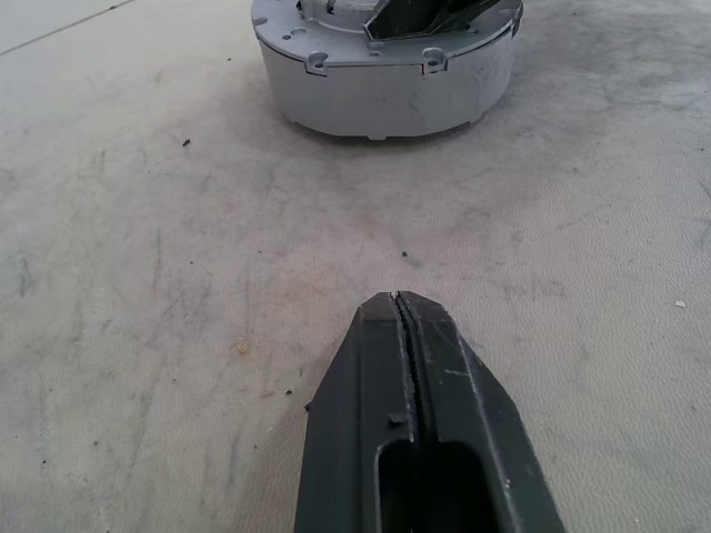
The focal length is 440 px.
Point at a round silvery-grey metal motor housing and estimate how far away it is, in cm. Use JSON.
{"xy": [383, 78], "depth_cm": 11.9}
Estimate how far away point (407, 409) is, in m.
0.061
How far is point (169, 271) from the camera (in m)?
0.109
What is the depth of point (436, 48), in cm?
11.9
